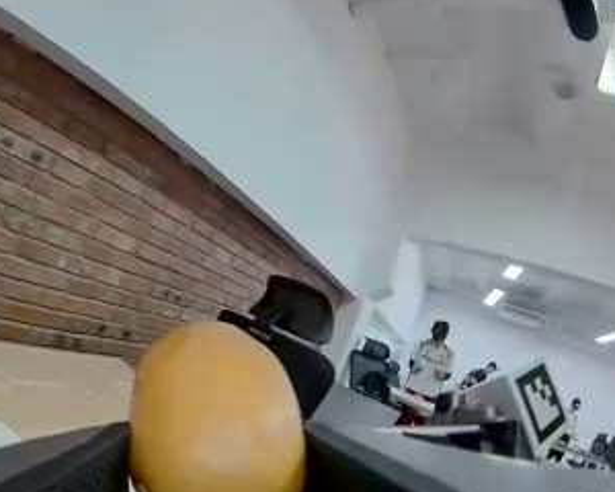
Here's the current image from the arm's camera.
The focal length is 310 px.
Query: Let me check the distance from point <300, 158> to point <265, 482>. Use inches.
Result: 57.3 in
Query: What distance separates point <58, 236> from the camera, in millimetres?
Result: 666 mm
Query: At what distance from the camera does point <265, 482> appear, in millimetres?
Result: 69 mm
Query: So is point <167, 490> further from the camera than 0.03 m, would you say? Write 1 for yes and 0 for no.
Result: 1
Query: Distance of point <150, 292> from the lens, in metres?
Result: 0.991 m
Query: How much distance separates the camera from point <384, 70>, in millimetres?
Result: 2304 mm
